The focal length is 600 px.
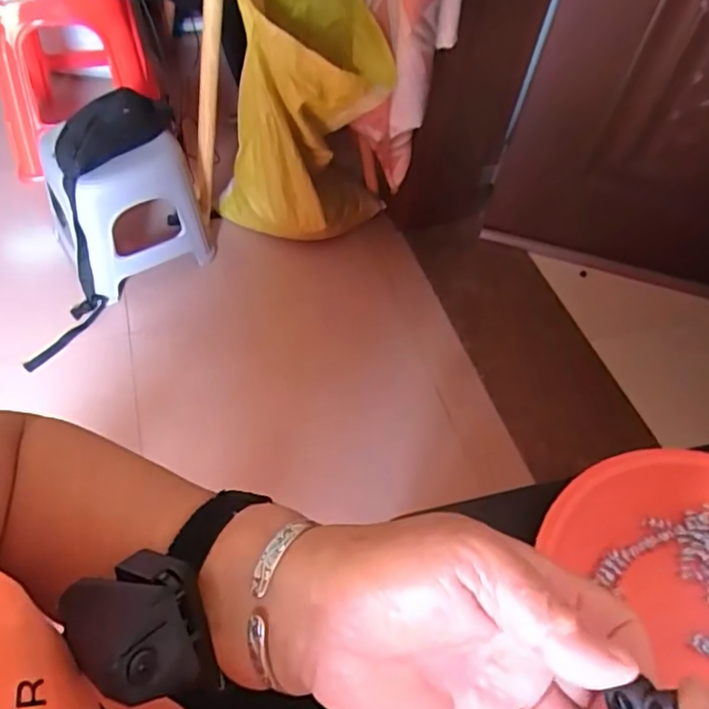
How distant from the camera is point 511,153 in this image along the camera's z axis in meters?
1.434

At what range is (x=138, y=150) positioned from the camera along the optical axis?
1.163 metres

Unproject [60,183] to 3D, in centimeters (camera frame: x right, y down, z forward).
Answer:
(-58.3, -33.7, 112.4)

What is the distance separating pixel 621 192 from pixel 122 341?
45.82 inches

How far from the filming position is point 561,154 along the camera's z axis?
4.610 ft

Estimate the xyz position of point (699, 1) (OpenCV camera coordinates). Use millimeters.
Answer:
(571, -589, 997)

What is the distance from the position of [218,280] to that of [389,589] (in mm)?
1250

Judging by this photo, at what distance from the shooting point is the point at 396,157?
135.0cm

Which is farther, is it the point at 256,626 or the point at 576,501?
the point at 576,501

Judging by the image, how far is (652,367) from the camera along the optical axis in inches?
57.39

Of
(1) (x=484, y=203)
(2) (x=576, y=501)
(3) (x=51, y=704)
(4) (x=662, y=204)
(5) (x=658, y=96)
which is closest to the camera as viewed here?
(3) (x=51, y=704)

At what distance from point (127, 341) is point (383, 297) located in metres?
0.597

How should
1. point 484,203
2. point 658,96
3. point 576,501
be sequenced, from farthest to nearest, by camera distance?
1. point 484,203
2. point 658,96
3. point 576,501

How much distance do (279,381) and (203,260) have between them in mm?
358

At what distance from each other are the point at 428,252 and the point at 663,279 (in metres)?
0.553

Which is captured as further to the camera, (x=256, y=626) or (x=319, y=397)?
(x=319, y=397)

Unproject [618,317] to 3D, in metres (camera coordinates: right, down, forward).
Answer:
(0.620, -0.093, 1.485)

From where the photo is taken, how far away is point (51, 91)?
1776 mm

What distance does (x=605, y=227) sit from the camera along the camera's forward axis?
4.818 ft

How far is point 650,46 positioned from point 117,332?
3.914 ft

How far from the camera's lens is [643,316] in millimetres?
1467

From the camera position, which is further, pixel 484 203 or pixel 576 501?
pixel 484 203

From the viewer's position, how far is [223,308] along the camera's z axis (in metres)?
1.375
